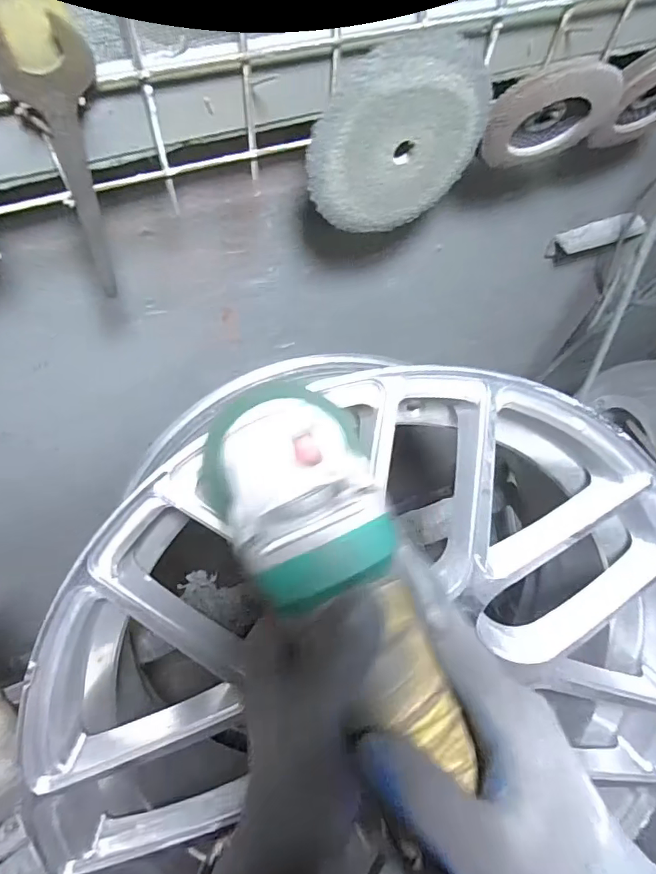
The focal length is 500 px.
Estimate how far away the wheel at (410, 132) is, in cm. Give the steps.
Endpoints: (399, 38), (398, 226)
True size ≈ 12.5 cm
Size in pixels = √((399 - 398)² + (226 - 38)²) = 188 px
Distance from the camera = focal length · true size / size in pixels = 500 · 12.5 / 188 = 33.2 cm
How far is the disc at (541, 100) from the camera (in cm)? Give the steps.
Endpoints: (479, 148), (622, 77)
True size ≈ 11.4 cm
Size in pixels = √((622 - 479)² + (148 - 77)²) = 160 px
Distance from the camera = focal length · true size / size in pixels = 500 · 11.4 / 160 = 35.6 cm
